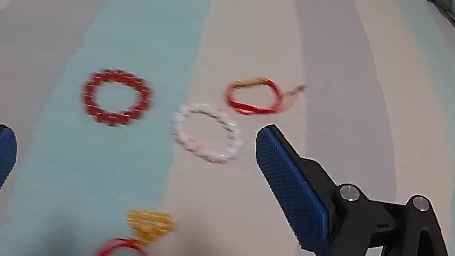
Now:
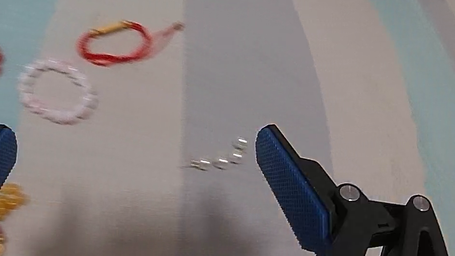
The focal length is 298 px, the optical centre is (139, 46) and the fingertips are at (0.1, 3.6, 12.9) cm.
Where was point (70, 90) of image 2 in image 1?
[222, 133]
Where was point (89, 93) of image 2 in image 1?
[239, 139]
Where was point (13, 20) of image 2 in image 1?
[156, 57]
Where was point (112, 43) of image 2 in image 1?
[252, 95]
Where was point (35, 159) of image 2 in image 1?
[187, 191]
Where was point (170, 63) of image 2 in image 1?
[295, 119]
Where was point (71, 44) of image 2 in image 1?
[218, 91]
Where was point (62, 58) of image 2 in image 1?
[212, 104]
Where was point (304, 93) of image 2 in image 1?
[383, 155]
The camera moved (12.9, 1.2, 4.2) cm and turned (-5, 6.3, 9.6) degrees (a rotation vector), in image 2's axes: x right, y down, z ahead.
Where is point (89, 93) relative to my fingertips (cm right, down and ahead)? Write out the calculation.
In image 1: (239, 139)
Lens distortion: too large to triangulate
Depth by eye ~ 26.4 cm
Right of the camera = (x - centre x) * depth / focal length = (89 - 139) * 26.4 / 298 = -4.4 cm
Down from the camera = (y - centre y) * depth / focal length = (93 - 46) * 26.4 / 298 = 4.2 cm
Offset = (right, down, depth) - fingertips = (-4.4, 4.2, 26.4) - (0.1, 3.6, 12.9) = (-4.5, 0.6, 13.5) cm
Would the fingertips close on that exact spot? no
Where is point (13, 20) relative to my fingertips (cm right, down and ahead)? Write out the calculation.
In image 1: (156, 57)
Lens distortion: too large to triangulate
Depth by eye ~ 32.8 cm
Right of the camera ~ -14.9 cm
Down from the camera ~ -3.1 cm
Offset = (right, down, depth) - fingertips = (-14.9, -3.1, 32.8) - (0.1, 3.6, 12.9) = (-15.0, -6.7, 19.9) cm
Would the fingertips close on that exact spot? no
